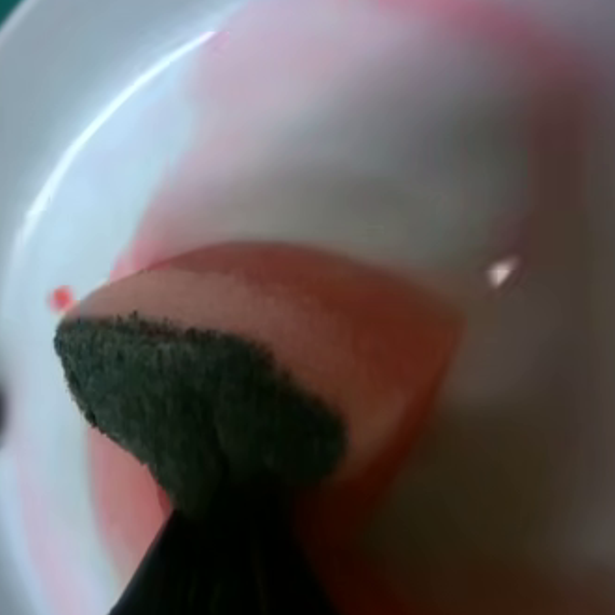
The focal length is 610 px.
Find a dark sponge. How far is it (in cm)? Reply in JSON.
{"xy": [185, 392], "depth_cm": 9.2}
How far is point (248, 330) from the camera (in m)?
0.09
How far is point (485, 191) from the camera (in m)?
0.09
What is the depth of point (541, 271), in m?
0.08
